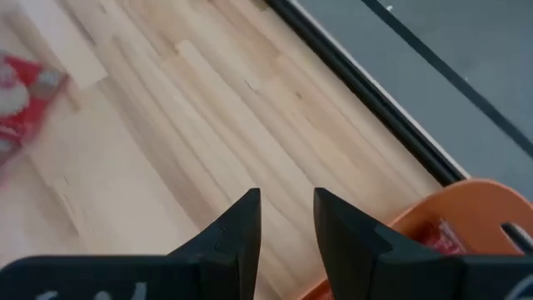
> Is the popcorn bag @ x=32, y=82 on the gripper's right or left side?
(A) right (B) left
(B) left
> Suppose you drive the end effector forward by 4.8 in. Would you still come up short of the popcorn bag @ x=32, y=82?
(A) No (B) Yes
(B) Yes
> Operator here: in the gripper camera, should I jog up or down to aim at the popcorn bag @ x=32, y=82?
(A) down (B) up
(B) up
